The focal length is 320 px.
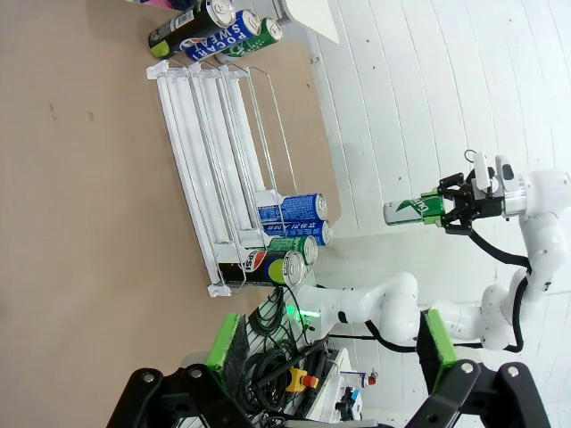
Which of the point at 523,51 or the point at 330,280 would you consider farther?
the point at 330,280

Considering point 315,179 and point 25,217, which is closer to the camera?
point 25,217

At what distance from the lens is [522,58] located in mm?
1289

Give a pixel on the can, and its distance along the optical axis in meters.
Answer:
(412, 209), 0.632 meters

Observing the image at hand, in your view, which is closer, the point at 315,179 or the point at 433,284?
the point at 315,179

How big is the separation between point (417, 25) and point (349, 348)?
233.3 cm

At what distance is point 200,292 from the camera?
0.501m

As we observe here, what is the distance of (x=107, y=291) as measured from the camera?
1.166ft

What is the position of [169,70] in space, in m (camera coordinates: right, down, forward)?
(-0.178, -0.228, 0.444)

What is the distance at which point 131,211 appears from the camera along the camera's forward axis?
0.399 meters

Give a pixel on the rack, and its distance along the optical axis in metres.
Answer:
[219, 169], 0.552 metres

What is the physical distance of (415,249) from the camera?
6.155 feet

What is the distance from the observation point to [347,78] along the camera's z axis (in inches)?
71.10

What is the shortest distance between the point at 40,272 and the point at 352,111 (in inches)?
73.30

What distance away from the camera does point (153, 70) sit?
423 millimetres

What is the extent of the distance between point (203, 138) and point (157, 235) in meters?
0.188

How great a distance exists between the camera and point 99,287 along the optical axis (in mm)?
346

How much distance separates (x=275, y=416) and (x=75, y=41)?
940mm

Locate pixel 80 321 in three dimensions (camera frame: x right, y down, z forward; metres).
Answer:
(-0.240, 0.123, 0.316)
